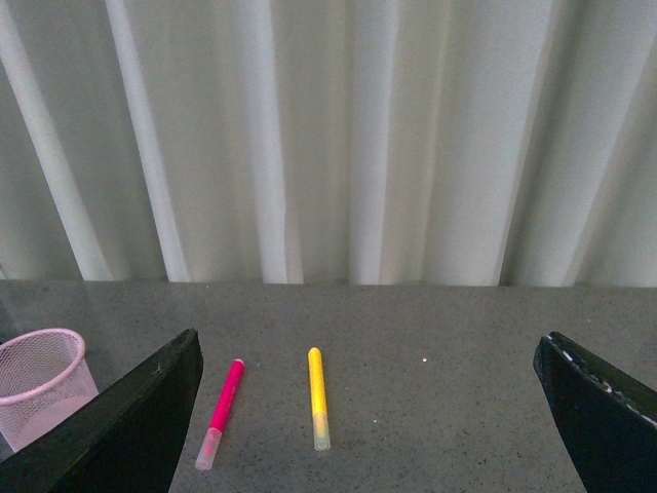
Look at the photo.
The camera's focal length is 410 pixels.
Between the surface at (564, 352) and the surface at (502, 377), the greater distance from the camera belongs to the surface at (502, 377).
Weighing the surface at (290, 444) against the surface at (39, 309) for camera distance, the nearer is the surface at (290, 444).
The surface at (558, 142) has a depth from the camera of 21.7 inches.
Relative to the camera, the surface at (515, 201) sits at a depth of 23.5 inches.
